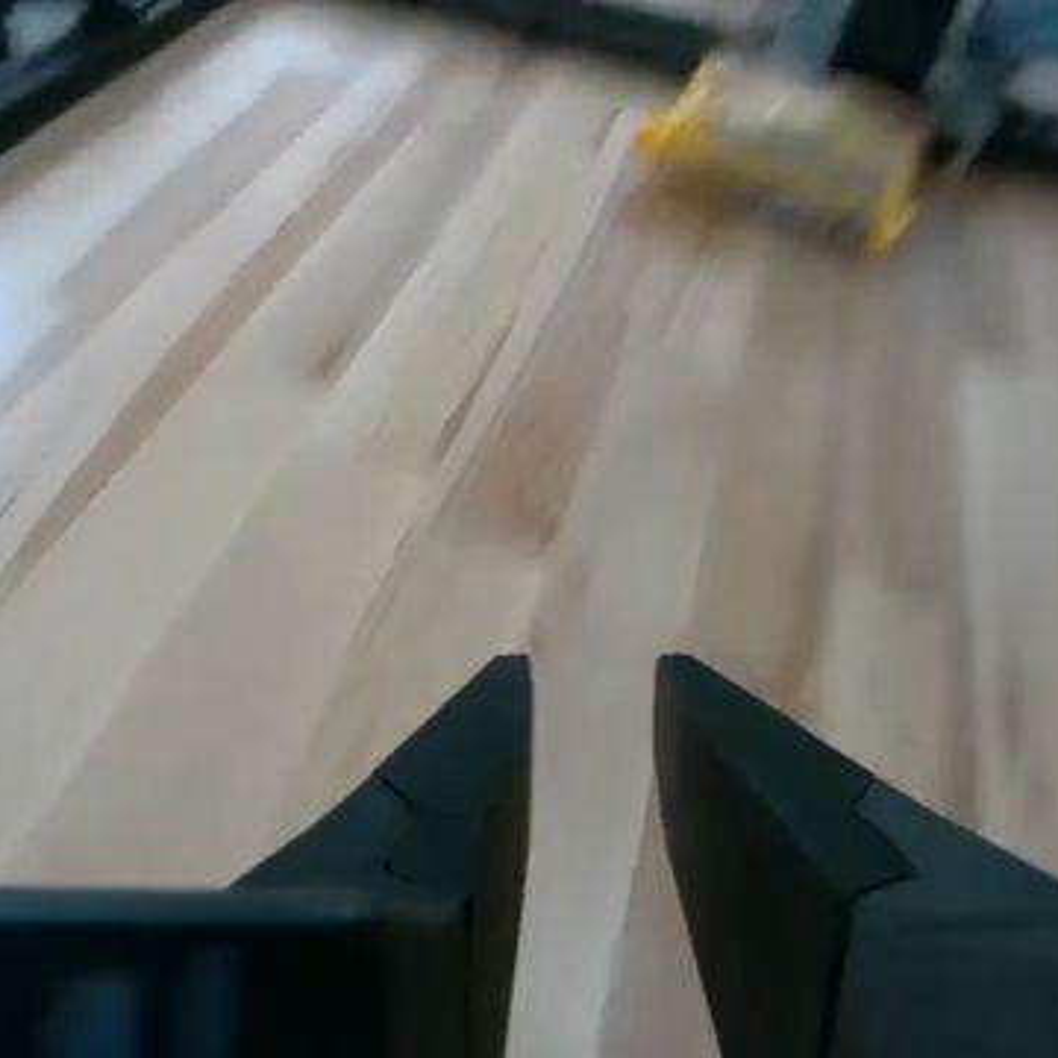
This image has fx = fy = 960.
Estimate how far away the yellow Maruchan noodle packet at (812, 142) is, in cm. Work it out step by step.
True span ≈ 11.8 cm
Edges: (686, 90), (916, 186)
Apparent span = √((916 − 686)² + (186 − 90)²) = 249 px
Distance from the camera = focal length × true span ÷ apparent span = 960 × 11.8 ÷ 249 = 45.5 cm
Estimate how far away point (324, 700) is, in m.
0.250
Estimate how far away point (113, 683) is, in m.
0.244
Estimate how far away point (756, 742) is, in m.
0.082
